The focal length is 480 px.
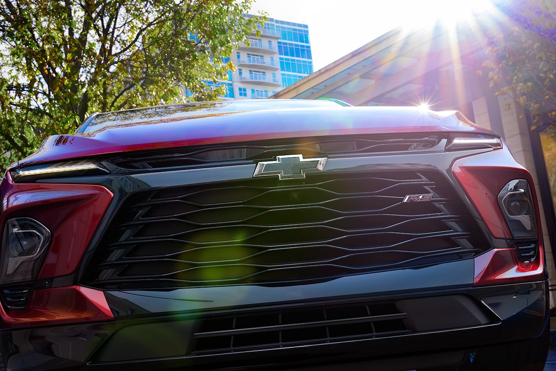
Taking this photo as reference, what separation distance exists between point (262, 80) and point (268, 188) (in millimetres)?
79101

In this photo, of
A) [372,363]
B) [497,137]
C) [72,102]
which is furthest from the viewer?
[72,102]

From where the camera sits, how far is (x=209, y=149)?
162cm

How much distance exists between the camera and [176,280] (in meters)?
1.50

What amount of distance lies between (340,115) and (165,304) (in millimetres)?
970

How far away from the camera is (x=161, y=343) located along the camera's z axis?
144 centimetres

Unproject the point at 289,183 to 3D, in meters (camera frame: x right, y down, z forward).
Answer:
(0.04, -0.01, 1.58)

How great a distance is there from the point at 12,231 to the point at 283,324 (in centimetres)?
87

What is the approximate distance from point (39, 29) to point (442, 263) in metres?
9.31

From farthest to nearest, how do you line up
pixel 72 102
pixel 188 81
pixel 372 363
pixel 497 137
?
pixel 188 81, pixel 72 102, pixel 497 137, pixel 372 363

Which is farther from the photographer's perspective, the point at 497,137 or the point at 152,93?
the point at 152,93

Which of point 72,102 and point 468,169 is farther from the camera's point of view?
point 72,102

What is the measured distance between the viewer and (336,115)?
6.23ft

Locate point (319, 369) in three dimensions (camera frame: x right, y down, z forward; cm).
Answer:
(13, 57, 149)

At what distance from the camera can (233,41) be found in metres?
11.0

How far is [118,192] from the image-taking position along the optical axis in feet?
4.99

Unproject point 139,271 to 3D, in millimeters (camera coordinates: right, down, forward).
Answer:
(-440, 274, 1521)

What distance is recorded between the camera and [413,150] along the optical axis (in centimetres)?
170

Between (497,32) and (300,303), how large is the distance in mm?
6104

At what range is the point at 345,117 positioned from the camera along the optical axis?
6.10 ft

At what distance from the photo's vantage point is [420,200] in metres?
1.65

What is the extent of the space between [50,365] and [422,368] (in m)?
1.15

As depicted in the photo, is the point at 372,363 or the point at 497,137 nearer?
the point at 372,363
